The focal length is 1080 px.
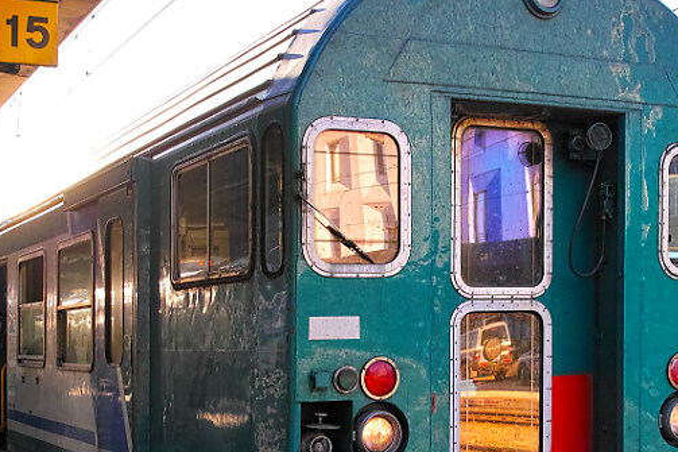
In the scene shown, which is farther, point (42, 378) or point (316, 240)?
point (42, 378)

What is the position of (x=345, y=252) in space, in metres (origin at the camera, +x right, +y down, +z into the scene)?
(0.03, 0.12, 4.89)

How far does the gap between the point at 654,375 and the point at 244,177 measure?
2.29 meters

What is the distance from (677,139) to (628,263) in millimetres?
755

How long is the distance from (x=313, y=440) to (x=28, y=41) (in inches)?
174

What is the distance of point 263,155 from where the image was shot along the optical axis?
496 centimetres

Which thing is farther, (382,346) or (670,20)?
(670,20)

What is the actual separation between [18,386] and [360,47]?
17.8ft

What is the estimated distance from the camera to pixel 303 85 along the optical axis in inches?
190

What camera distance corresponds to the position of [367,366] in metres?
4.83

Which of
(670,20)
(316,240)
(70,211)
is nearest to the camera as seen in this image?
(316,240)

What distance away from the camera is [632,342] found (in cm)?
538

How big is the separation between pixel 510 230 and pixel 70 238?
337 centimetres

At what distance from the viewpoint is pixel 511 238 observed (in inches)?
213

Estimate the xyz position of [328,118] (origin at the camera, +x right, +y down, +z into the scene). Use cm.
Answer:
(-4, -48, 487)

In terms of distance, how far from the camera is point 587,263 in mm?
5556

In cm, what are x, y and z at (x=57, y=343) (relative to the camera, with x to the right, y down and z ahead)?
(-202, 85, 792)

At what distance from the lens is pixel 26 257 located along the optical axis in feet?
29.3

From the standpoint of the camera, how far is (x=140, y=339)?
6.21 meters

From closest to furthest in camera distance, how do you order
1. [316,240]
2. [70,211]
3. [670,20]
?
[316,240], [670,20], [70,211]

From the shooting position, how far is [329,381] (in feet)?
15.5

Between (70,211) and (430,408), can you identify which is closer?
(430,408)

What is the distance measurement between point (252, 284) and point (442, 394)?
1027 mm
